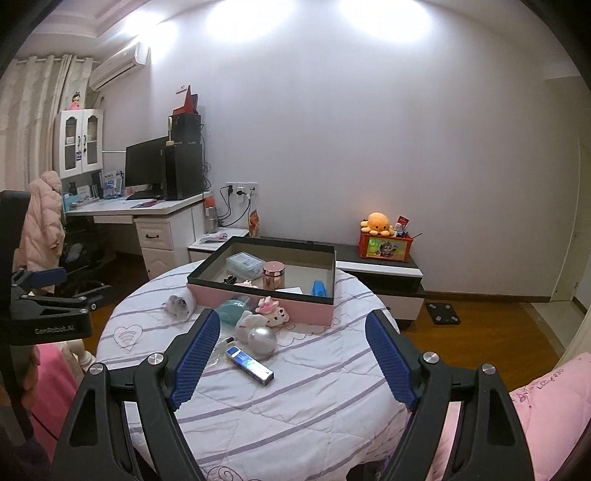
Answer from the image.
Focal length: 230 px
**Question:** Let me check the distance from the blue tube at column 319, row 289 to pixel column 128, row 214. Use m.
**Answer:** approximately 1.343 m

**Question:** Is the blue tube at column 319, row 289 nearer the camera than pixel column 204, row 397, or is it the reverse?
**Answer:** pixel column 204, row 397

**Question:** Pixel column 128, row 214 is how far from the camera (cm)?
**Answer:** approximately 116.7 cm

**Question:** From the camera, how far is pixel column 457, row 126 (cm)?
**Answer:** approximately 108.5 cm

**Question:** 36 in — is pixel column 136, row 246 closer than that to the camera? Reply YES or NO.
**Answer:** NO

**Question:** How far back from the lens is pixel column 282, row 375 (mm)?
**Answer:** approximately 280 mm

